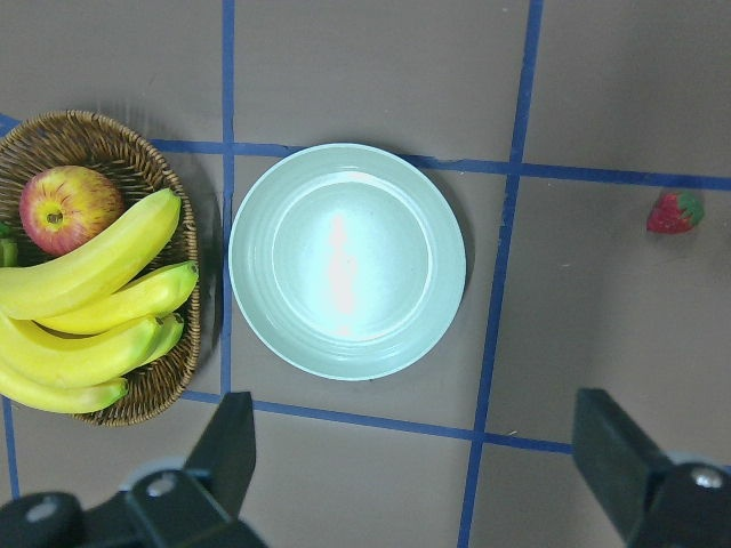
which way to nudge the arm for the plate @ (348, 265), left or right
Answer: left
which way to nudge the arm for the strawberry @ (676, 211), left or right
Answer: right
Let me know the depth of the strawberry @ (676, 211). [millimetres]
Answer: 384 mm
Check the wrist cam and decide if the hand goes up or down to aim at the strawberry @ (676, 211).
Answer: up
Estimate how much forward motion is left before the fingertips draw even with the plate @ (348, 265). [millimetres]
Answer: 295 mm
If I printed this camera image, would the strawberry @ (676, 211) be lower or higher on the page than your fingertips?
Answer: higher
